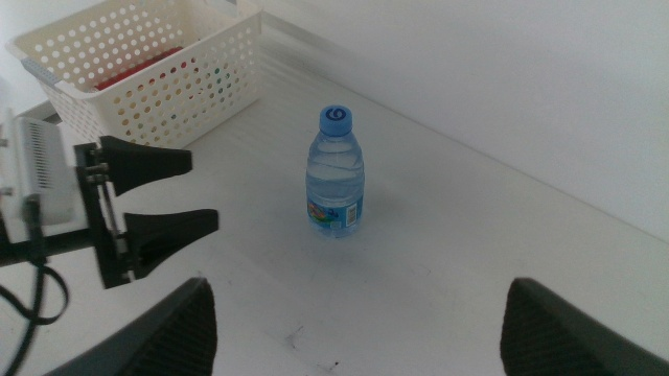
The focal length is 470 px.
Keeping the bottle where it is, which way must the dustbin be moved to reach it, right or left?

right

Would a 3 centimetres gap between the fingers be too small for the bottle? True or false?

True

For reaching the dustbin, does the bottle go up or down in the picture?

up

